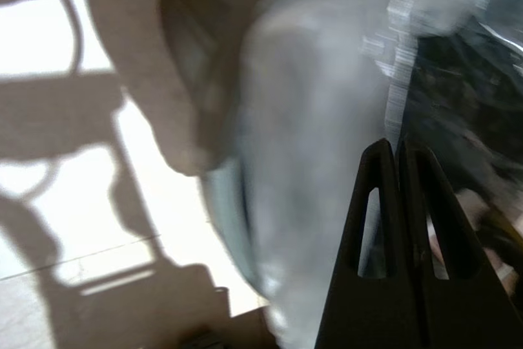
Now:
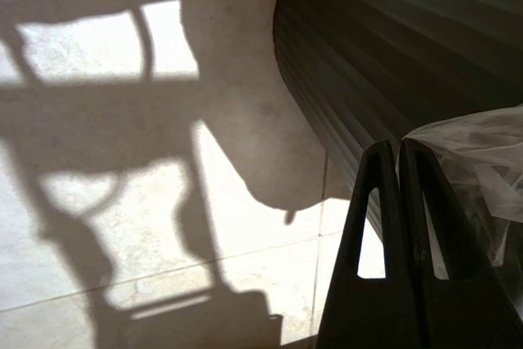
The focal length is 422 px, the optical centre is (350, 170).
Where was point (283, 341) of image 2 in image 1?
[232, 313]
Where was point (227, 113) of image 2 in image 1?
[143, 102]
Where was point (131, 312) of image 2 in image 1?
[80, 289]
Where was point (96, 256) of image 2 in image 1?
[39, 237]
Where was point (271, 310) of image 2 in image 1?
[215, 283]
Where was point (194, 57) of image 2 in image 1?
[106, 54]
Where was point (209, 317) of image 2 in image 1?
[156, 291]
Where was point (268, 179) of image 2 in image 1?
[191, 159]
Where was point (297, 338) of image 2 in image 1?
[246, 310]
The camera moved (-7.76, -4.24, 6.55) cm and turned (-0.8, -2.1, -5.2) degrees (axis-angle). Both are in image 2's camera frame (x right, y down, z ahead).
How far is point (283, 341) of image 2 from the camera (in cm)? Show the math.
In image 1: (232, 313)
Lens distortion: small
Corrected for the turn = (232, 313) rotated by (0.8, 2.1, 5.2) degrees = (237, 295)
Parallax in x = 237 - 283 = -46 px
Pixels from centre = 237 - 350 = -113 px
Depth = (focal length × move right - pixels from centre × move ahead) / parallax = (422 × (-7.76) - (-113) × 6.55) / (-46) = (-3274.72 - (-740.15)) / (-46) = -2534.57 / (-46) = 55.1 cm
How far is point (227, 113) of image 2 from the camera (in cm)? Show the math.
In image 1: (143, 102)
Lens distortion: small
Corrected for the turn = (143, 102) rotated by (0.8, 2.1, 5.2) degrees = (168, 80)
Parallax in x = 168 - 227 = -59 px
Pixels from centre = 168 - 350 = -182 px
Depth = (focal length × move right - pixels from centre × move ahead) / parallax = (422 × (-7.76) - (-182) × 6.55) / (-59) = (-3274.72 - (-1192.1)) / (-59) = -2082.62 / (-59) = 35.3 cm
